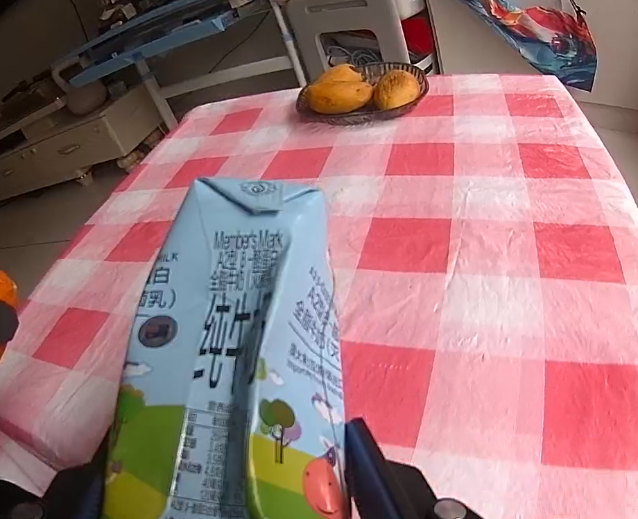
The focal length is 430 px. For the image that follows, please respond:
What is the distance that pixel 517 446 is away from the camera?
0.15m

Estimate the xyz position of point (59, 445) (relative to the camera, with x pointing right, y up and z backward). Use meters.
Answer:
(-0.152, -0.108, -0.200)

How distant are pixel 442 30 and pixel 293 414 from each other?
1.27 metres

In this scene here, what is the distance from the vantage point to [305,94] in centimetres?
43.4

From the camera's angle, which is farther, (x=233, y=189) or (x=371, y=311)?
(x=371, y=311)

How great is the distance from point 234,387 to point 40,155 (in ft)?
6.58

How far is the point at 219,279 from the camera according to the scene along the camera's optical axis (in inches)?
4.23

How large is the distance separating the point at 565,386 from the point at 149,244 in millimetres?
320

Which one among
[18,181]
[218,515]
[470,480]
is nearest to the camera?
[218,515]

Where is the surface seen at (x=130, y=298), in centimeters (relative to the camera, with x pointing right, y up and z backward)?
(-13.9, -2.6, -29.3)

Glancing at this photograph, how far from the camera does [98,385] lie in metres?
0.23

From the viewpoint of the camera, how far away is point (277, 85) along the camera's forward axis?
1.54 m

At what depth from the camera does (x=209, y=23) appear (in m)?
0.91

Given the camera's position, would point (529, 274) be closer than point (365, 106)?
Yes

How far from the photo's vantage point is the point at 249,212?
0.12 metres

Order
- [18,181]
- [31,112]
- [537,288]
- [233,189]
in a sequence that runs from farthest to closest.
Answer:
[18,181]
[31,112]
[537,288]
[233,189]

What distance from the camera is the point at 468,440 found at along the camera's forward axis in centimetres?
16.3

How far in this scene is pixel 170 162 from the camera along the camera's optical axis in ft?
1.51

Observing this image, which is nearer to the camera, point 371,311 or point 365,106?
point 371,311

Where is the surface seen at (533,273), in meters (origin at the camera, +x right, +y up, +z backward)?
(0.125, -0.004, -0.224)

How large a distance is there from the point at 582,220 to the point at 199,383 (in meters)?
0.26

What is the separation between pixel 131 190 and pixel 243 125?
15.1cm

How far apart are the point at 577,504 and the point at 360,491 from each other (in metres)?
0.11
